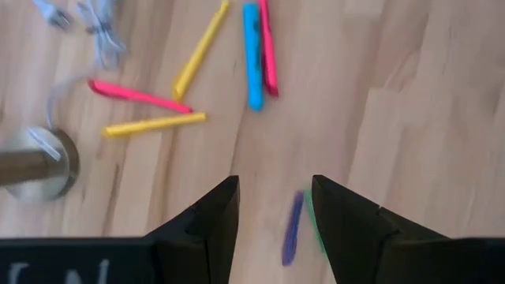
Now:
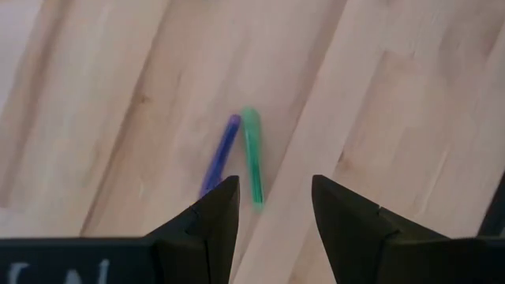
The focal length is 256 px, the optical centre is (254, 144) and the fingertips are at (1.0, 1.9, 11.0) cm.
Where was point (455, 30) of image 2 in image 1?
[462, 97]
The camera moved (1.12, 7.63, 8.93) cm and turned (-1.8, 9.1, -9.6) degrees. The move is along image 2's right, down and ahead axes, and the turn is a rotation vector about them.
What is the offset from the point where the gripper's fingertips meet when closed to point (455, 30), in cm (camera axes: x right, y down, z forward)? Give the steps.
In image 1: (462, 97)
Lens distortion: small
Without the rotation = (462, 97) rotated by (1.8, -9.1, 9.6) degrees = (407, 123)
Parallax in y = 123 - 30 = 93 px
Pixels from centre = 123 - 144 = -21 px
Depth = (focal length × move down - pixels from centre × move ahead) / parallax = (256 × 7.63 - (-21) × 8.93) / 93 = (1953.28 - (-187.53)) / 93 = 2140.81 / 93 = 23.0 cm
Right of the camera ≈ 18.3 cm
Down from the camera ≈ -10.4 cm
Offset = (right, down, depth) - fingertips = (18.3, -10.4, 23.0) - (1.0, 1.9, 11.0) = (17.3, -12.3, 12.0) cm
Would closing now pinch that exact spot? no
